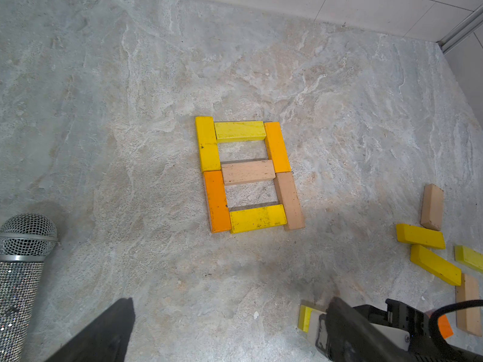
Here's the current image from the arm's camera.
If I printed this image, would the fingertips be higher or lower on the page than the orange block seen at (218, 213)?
lower
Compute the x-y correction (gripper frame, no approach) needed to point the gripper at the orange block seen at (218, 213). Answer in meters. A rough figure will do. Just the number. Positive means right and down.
[-0.02, 0.07]
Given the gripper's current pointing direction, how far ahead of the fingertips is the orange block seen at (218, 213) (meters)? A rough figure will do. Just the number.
0.18
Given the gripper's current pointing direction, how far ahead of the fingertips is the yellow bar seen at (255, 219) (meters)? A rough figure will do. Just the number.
0.19
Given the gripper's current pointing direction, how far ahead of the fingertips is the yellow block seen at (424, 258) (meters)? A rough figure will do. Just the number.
0.20
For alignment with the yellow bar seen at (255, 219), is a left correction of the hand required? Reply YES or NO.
NO
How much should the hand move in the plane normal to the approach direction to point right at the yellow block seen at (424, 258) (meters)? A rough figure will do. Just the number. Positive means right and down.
[0.34, 0.17]
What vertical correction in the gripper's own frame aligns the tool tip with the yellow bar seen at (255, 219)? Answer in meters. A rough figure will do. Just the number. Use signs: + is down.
0.09
